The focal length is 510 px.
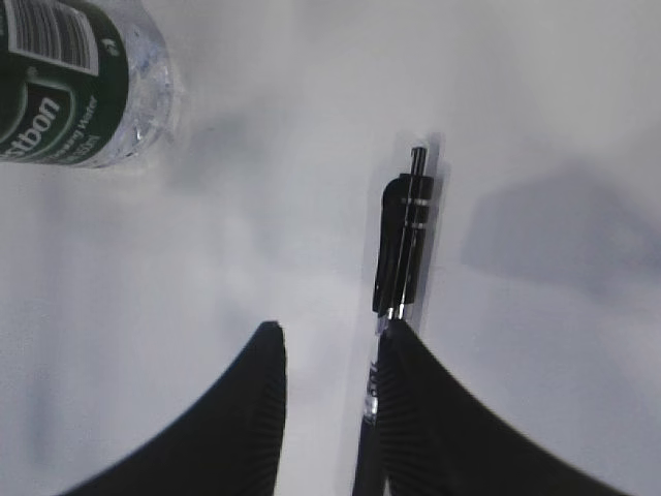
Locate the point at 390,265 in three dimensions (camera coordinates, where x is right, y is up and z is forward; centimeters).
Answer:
(2.0, -1.2, 16.9)

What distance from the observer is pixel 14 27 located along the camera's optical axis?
13.7cm

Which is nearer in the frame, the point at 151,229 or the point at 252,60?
the point at 252,60

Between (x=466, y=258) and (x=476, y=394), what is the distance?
0.046 m

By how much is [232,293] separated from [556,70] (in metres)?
0.139

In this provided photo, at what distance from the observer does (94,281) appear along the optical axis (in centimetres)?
22.9

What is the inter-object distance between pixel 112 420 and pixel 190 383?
4.9cm

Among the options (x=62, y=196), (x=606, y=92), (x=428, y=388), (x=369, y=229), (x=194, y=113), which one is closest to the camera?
(x=428, y=388)

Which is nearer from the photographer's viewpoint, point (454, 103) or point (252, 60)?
point (454, 103)

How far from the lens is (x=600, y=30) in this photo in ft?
0.495

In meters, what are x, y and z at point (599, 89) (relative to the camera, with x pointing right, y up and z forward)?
(0.079, 0.041, 0.152)

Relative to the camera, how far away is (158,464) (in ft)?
0.215

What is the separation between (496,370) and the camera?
16.9 centimetres

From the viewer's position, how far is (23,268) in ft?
0.801

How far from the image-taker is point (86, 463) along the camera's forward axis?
0.239 m

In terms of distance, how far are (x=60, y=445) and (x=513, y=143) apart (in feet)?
0.798

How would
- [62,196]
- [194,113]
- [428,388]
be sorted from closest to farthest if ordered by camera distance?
[428,388] < [194,113] < [62,196]

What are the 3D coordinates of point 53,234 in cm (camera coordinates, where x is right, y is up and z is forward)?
(-12.9, -0.3, 23.5)

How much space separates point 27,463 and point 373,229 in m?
0.216

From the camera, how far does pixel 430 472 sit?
0.069m

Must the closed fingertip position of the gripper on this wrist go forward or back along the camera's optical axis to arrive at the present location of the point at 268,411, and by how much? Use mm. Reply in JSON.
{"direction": "back", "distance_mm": 30}

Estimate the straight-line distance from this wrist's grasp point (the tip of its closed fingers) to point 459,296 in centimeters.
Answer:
6.7

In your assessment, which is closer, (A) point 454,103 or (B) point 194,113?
(A) point 454,103

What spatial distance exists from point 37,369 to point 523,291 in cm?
22.4

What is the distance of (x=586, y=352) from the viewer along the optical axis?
0.159 metres

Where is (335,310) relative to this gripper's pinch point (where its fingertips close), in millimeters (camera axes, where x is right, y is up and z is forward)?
(2, -5, 67)

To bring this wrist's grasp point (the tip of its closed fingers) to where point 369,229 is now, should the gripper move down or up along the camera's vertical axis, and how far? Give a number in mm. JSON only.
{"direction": "up", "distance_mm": 25}
